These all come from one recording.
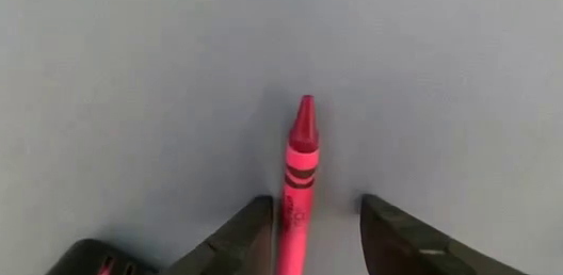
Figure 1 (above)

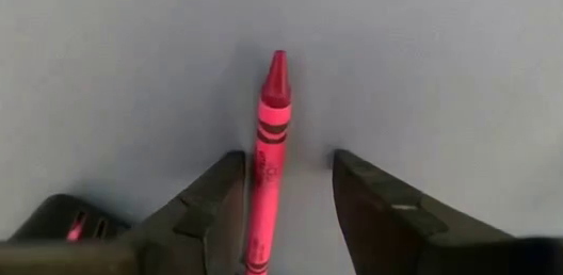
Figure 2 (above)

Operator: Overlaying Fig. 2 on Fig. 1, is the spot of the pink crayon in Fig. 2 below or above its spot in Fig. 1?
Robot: above
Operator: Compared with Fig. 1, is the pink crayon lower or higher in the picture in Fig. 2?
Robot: higher
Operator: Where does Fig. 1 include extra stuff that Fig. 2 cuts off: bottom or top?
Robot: top
